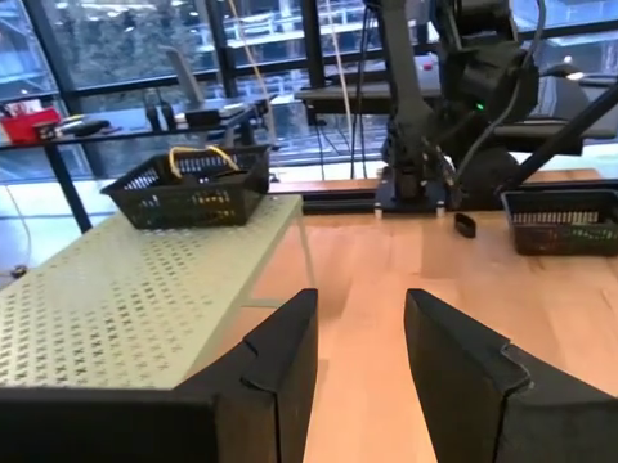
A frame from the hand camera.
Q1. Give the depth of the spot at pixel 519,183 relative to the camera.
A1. Depth: 67.2 centimeters.

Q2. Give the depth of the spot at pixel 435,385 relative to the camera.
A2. Depth: 8.2 centimeters.

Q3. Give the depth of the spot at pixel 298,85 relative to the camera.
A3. Depth: 335.2 centimeters.

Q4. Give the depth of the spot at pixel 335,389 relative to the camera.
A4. Depth: 41.4 centimeters.

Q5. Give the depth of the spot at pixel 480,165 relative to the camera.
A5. Depth: 49.8 centimeters.

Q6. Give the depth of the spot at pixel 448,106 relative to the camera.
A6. Depth: 51.6 centimeters.

